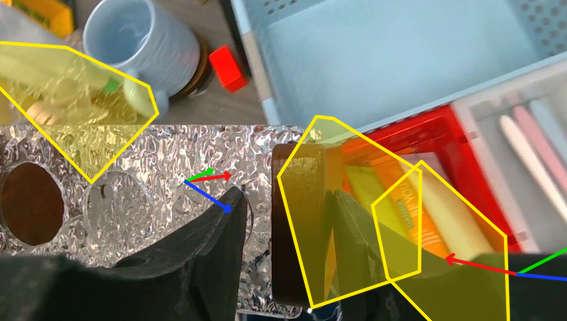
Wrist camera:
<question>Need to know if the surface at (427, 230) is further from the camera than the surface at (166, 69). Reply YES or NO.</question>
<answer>NO</answer>
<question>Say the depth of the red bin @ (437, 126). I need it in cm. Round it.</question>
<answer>32</answer>
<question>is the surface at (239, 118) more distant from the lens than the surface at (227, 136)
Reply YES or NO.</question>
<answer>YES</answer>
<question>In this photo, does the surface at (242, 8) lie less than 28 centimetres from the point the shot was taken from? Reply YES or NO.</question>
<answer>NO</answer>
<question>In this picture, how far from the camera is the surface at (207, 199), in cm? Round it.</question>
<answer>15</answer>
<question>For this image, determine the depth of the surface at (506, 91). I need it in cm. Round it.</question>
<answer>29</answer>
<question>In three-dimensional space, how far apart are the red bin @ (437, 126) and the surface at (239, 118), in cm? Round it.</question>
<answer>23</answer>
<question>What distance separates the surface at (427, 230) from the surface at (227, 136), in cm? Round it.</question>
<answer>24</answer>
